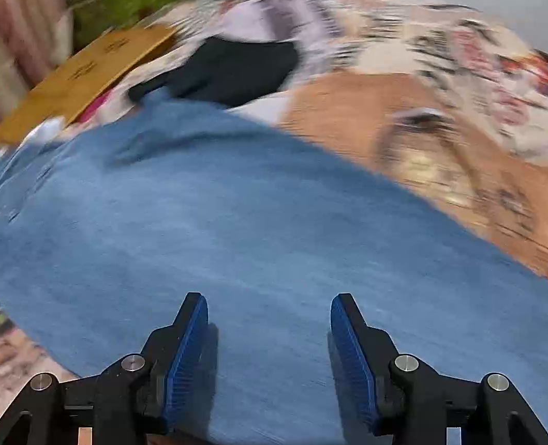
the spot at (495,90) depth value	35.0 cm
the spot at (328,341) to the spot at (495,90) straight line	44.4 cm
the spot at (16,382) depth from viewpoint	10.8 cm
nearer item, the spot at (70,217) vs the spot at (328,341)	the spot at (328,341)
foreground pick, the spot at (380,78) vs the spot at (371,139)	the spot at (371,139)
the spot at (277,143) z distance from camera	21.3 cm
